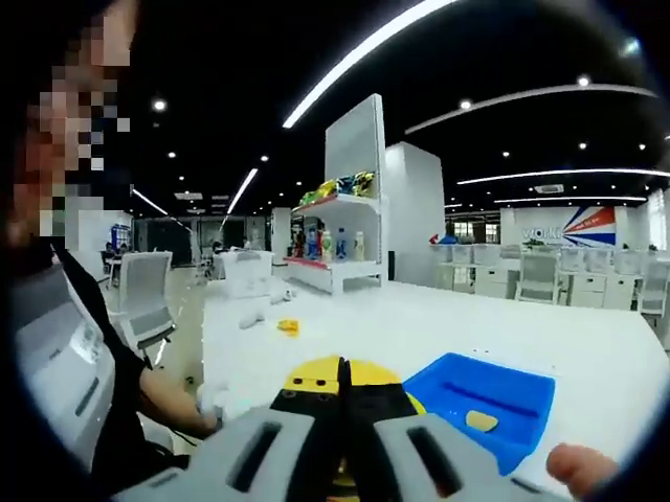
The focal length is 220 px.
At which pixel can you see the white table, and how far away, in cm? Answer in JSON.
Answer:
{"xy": [419, 324], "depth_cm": 70.2}

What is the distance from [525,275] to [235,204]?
6.850 metres

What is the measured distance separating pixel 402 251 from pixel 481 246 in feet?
3.553

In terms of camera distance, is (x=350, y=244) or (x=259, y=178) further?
(x=259, y=178)

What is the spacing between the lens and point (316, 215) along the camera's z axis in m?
1.637

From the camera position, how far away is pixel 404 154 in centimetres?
295.9

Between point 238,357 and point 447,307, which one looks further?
point 447,307

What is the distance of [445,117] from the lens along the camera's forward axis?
2368 mm

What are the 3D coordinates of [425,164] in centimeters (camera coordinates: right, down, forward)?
(130.2, -143.1, 326.9)

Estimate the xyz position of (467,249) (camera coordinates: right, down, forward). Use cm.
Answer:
(147.2, -2.7, 240.3)

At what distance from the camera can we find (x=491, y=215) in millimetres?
5650

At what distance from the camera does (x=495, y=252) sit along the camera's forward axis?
2.222 meters

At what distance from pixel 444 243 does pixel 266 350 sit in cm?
266.2

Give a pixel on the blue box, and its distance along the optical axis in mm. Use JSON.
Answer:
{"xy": [492, 397], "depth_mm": 261}

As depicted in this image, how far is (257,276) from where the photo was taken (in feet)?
3.546

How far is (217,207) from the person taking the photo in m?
5.906

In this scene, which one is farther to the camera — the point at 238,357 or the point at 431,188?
the point at 431,188

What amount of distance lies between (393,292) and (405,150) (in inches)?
101.97

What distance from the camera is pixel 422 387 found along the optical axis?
30.4 cm
